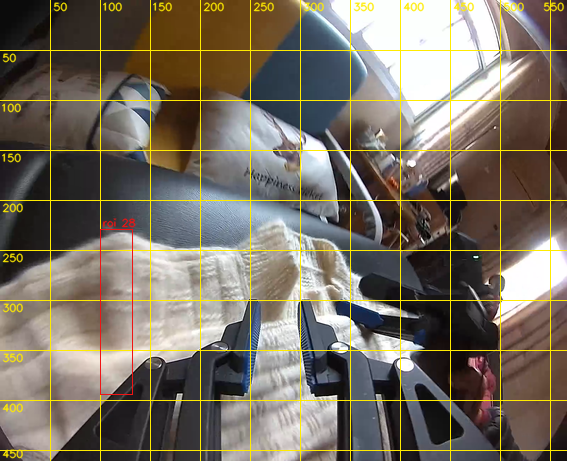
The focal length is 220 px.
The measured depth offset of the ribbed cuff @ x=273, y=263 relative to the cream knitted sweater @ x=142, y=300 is 3 inches.
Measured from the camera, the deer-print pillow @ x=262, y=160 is 20 inches away.
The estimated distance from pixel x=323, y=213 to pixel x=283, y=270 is 22 inches.
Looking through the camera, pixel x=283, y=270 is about 7 inches away.
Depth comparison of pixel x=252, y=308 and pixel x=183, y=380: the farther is pixel x=252, y=308.
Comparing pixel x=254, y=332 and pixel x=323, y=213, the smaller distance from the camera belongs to pixel x=254, y=332.
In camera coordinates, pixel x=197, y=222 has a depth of 7 inches.
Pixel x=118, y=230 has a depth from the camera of 5 inches.
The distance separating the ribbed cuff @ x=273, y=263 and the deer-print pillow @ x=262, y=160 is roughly 16 inches.
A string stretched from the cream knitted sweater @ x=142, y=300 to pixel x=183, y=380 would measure 2 inches.
